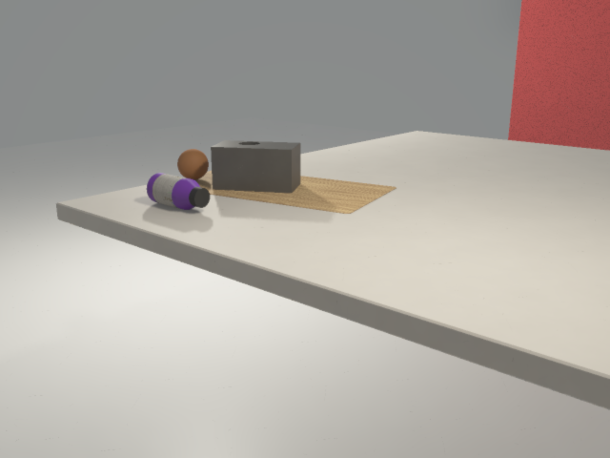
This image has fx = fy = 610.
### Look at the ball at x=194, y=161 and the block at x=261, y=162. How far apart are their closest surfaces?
3.2 cm

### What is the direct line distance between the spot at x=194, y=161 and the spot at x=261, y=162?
14.4 cm

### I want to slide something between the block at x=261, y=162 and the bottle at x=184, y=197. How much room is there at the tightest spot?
8.7 cm

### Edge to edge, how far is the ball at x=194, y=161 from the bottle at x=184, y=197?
11.8 cm

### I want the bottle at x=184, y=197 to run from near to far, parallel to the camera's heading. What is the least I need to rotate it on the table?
50 degrees

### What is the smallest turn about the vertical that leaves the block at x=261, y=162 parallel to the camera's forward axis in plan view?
79 degrees

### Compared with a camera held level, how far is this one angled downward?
17 degrees

